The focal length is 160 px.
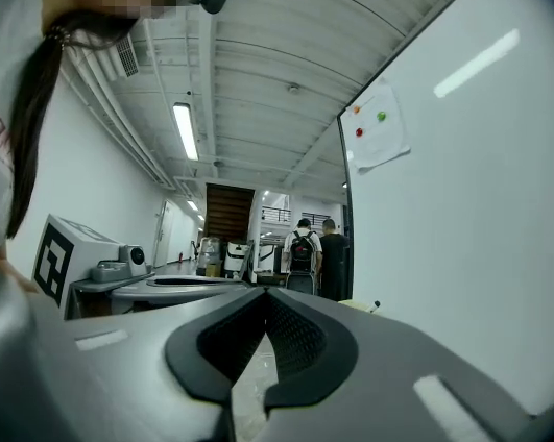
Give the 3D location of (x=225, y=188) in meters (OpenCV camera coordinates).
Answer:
(-1.291, -0.830, 3.806)

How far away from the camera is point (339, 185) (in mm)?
3455

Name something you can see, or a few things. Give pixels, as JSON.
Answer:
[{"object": "holder", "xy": [358, 304]}]

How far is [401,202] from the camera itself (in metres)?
0.319

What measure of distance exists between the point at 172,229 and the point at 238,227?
1954 mm

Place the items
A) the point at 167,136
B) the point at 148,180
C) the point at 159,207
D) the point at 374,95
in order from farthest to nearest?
the point at 159,207, the point at 148,180, the point at 167,136, the point at 374,95

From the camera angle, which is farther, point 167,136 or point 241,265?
point 241,265

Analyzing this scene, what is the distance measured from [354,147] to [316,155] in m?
2.041

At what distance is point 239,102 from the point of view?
1598 mm

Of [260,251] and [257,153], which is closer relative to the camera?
[257,153]

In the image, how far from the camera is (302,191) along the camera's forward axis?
3539mm

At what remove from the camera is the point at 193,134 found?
5.558ft

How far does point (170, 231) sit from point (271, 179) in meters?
3.211

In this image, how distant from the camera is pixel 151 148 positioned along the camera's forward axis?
2300mm

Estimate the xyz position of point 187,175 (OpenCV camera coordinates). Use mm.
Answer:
(-2013, -1016, 3154)

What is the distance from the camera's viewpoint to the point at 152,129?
74.29 inches

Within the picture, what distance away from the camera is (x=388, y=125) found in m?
0.344

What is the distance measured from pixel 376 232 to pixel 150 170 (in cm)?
366.1
